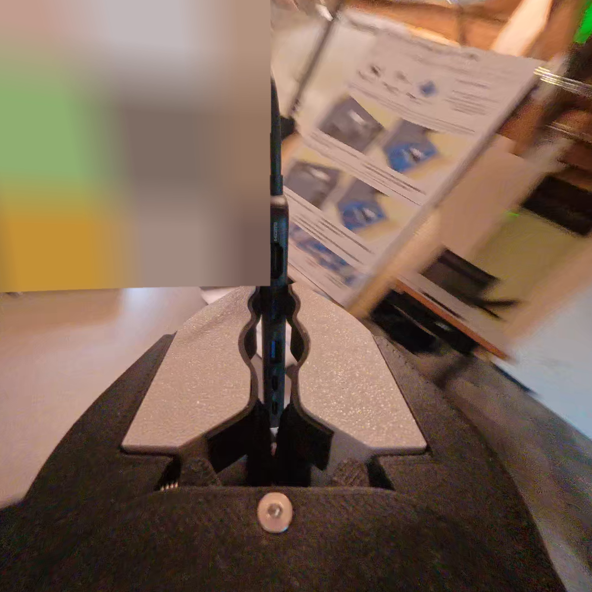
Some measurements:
Question: I want to know how far the poster board at column 401, row 149 is from the camera. [mm] Answer in a sentence.
Answer: The estimated depth of the poster board at column 401, row 149 from the camera is 517 mm.

Question: Is the spot at column 338, row 139 farther from the camera than the spot at column 511, row 405? Write 1 for yes and 0 for no.
Answer: 0

Question: Give me the range from the camera to the spot at column 400, row 466. [mm] Answer in a sentence.
Answer: The estimated depth of the spot at column 400, row 466 from the camera is 62 mm.

Question: Depth-wise, the spot at column 219, row 394 or the spot at column 264, row 298: which comes first? Answer in a sentence.
Answer: Depth-wise, of the spot at column 219, row 394 and the spot at column 264, row 298, the nearer is the spot at column 219, row 394.

Question: How far does the camera sit from the spot at column 377, row 213? [mm] Answer in a sentence.
Answer: Along the camera's viewing axis, the spot at column 377, row 213 is 517 mm out.

Question: Let me know whether the spot at column 301, row 218 is farther from the camera than 250 mm. Write 1 for yes and 0 for no.
Answer: 1

